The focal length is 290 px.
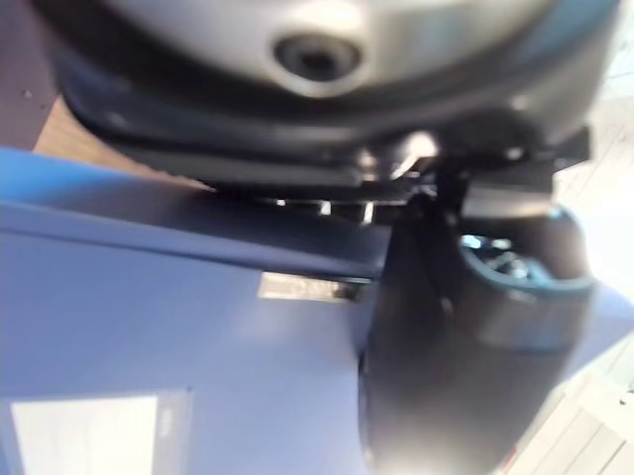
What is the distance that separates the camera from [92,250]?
2.41 inches

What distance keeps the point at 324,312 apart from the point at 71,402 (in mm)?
70

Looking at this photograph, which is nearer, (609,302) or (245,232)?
(245,232)

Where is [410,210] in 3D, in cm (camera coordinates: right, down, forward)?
(1.7, -0.9, 6.0)

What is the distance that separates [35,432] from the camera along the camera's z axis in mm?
78

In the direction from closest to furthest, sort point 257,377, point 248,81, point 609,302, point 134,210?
point 248,81 → point 134,210 → point 257,377 → point 609,302

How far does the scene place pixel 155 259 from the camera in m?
0.065

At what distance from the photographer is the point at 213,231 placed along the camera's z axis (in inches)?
2.68

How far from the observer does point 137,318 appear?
0.229 feet

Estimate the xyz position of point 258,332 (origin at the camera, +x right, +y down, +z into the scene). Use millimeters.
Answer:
(-20, 21, 80)

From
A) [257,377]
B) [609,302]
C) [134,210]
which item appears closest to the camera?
[134,210]

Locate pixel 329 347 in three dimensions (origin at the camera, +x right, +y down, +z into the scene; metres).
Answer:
(0.000, 0.028, 0.089)

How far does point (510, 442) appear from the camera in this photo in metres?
0.069

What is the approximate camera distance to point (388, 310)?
6.6 cm

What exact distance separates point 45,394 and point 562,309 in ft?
0.381

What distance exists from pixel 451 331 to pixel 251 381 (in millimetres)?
62

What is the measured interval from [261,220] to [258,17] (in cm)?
4.7

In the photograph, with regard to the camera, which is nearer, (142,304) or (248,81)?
(248,81)

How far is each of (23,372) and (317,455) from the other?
0.096 meters

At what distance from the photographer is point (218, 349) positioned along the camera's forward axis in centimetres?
8.0

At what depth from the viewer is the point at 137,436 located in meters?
0.087

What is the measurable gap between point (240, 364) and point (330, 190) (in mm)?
56

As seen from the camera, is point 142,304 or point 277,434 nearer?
point 142,304
